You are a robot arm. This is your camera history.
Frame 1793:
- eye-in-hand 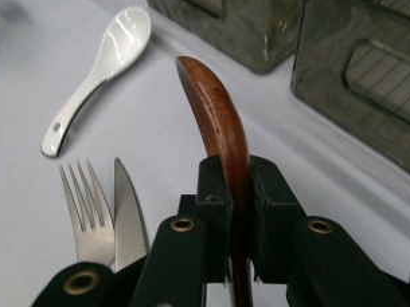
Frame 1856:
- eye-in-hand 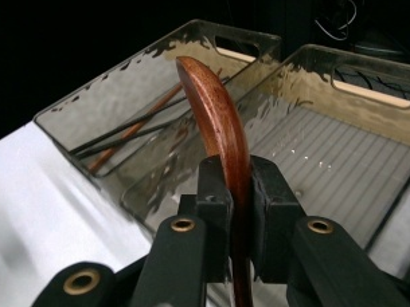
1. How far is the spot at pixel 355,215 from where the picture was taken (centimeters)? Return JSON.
{"value_cm": 25.3}
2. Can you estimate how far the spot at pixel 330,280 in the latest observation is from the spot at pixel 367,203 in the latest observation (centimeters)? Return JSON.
{"value_cm": 24.2}
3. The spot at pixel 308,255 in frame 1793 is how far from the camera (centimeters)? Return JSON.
{"value_cm": 5.9}
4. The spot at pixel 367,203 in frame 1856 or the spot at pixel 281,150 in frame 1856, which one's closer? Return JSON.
{"value": "spot at pixel 367,203 in frame 1856"}
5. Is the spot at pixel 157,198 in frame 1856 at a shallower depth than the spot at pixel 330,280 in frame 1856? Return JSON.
{"value": false}
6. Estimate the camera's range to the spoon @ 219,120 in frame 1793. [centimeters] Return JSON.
{"value_cm": 8.9}
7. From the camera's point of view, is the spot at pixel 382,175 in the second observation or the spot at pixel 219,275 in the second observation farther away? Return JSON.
{"value": "spot at pixel 382,175 in the second observation"}
